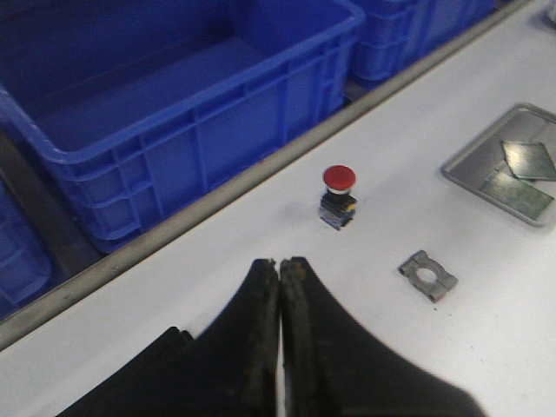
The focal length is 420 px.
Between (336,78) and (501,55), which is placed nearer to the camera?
(336,78)

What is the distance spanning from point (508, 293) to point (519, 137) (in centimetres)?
28.4

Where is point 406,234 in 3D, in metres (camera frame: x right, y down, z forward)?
(0.158, 0.056, 0.528)

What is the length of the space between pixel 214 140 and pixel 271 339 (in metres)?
0.42

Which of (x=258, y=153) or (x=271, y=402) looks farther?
(x=258, y=153)

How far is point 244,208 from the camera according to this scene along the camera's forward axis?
1.865 feet

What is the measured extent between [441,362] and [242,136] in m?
0.33

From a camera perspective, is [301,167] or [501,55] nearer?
[301,167]

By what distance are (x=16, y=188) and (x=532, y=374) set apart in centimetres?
60.2

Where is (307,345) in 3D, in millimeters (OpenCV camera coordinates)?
(5, 30, 81)

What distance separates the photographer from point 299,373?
86mm

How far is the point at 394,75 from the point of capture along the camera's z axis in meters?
0.73

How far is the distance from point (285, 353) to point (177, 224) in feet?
1.44

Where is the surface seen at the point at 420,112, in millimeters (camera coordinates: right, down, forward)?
(234, -126, 703)

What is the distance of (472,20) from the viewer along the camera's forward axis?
0.83 meters

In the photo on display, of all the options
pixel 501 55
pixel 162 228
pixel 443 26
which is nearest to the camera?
pixel 162 228

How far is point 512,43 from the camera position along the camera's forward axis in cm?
84.7

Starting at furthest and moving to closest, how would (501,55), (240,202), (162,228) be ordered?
(501,55) → (240,202) → (162,228)

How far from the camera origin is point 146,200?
0.48 meters

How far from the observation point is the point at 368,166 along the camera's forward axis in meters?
0.62

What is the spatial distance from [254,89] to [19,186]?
1.034 ft

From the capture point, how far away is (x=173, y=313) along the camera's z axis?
0.47m

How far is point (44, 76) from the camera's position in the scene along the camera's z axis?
621 mm
